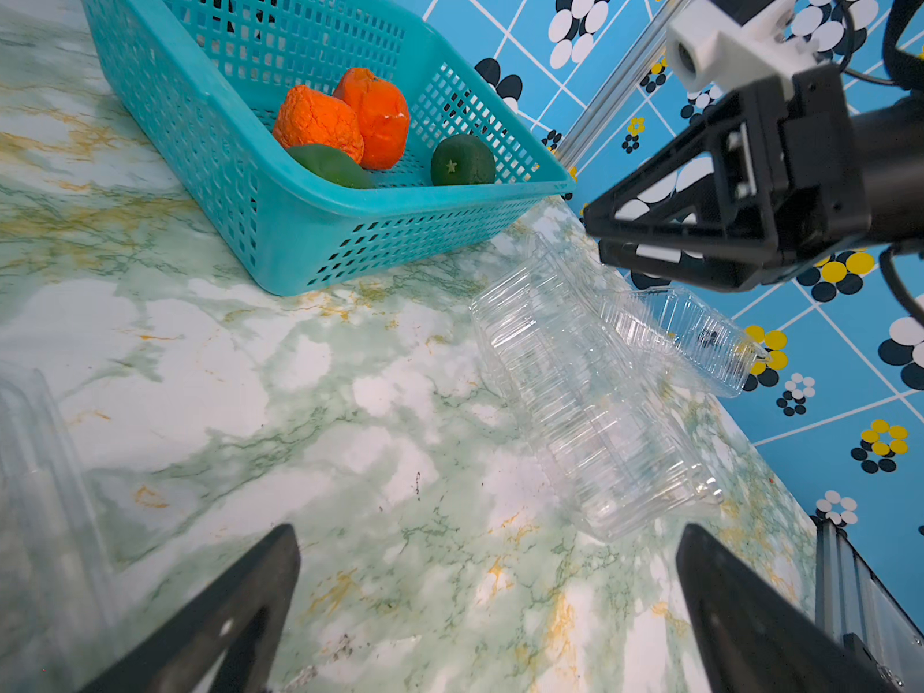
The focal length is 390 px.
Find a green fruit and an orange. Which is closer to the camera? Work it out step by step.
Green fruit: pixel (463, 162), depth: about 40.7 cm
Orange: pixel (371, 94), depth: about 34.5 cm
Depths: 34.5 < 40.7
Closer: orange
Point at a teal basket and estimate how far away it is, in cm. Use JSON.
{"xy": [205, 63], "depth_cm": 16.0}
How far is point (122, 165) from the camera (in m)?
0.231
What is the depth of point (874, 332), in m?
0.551
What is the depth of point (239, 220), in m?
0.211
